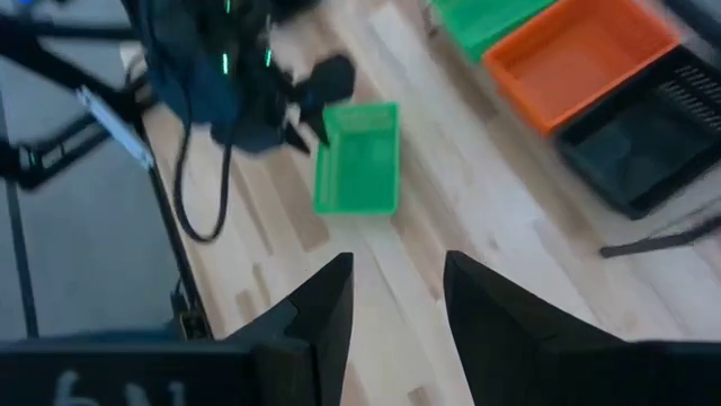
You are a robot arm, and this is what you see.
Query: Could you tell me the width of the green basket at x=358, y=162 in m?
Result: around 0.117 metres
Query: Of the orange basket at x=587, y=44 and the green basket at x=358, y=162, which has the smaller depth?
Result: the orange basket
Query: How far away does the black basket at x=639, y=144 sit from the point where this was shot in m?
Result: around 0.397 metres
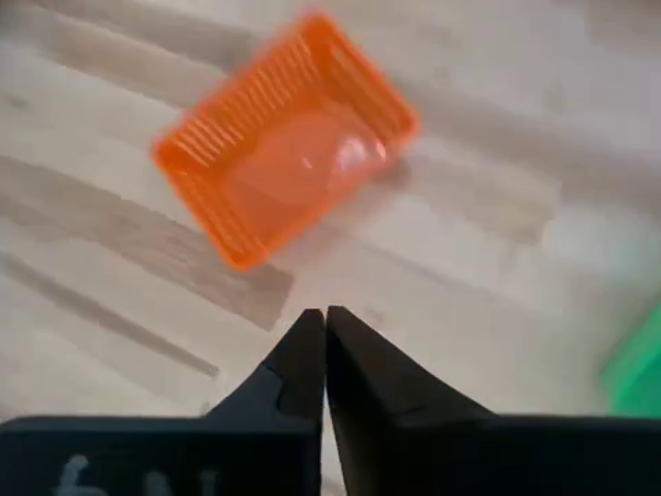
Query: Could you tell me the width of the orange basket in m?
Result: around 0.162 metres
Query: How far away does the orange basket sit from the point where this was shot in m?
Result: around 0.354 metres
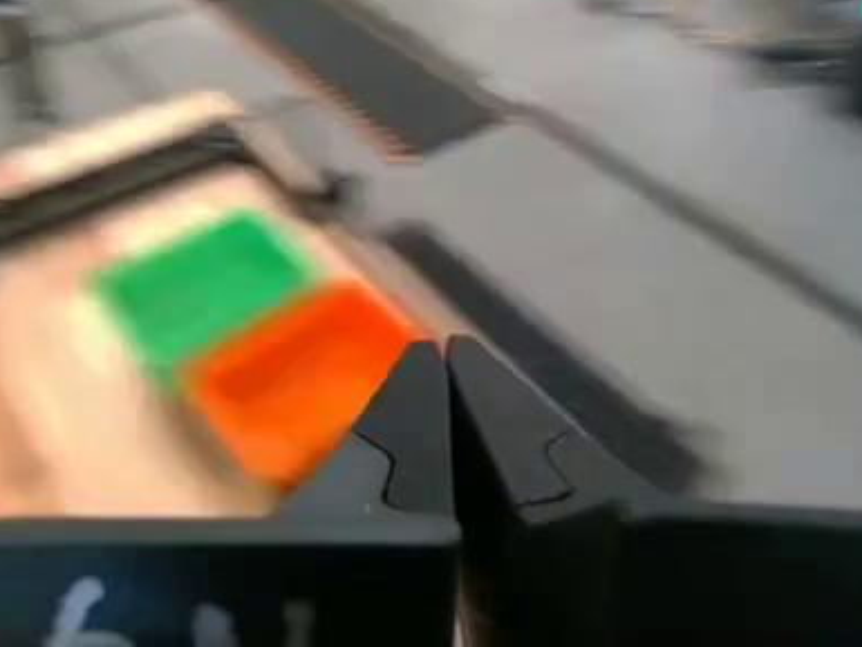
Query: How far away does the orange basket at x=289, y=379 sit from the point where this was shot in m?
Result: around 0.580 metres
